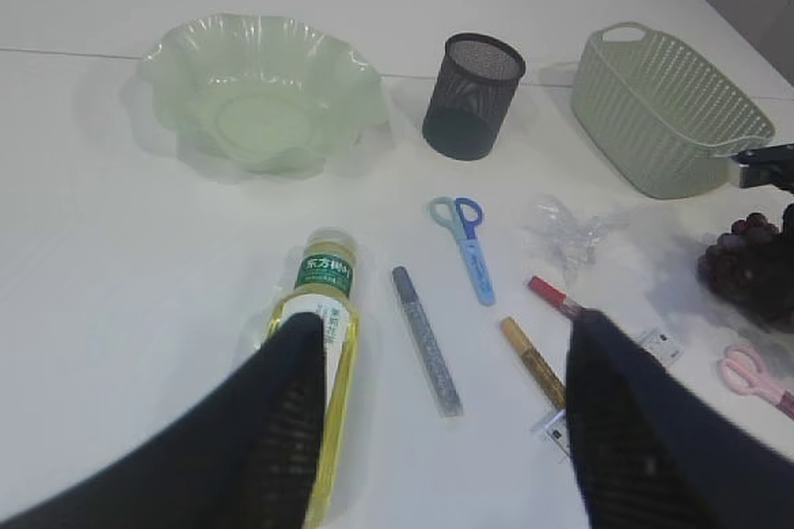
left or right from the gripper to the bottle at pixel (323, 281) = left
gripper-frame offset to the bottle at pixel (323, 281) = 0.084 m to the left, 0.163 m down, 0.313 m forward
